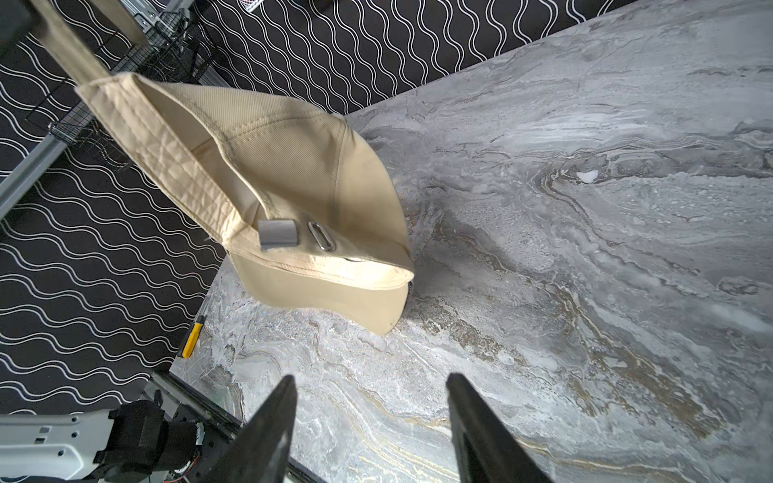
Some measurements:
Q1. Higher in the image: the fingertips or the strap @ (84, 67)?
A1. the strap @ (84, 67)

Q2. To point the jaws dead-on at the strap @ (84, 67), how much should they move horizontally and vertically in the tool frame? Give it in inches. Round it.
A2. left by 6 in and up by 4 in

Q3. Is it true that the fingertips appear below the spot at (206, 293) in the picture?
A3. yes

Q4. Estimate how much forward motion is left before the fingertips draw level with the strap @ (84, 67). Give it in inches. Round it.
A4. 4 in

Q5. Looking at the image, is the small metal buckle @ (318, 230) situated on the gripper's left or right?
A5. left

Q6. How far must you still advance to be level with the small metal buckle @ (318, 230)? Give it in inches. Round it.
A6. 5 in

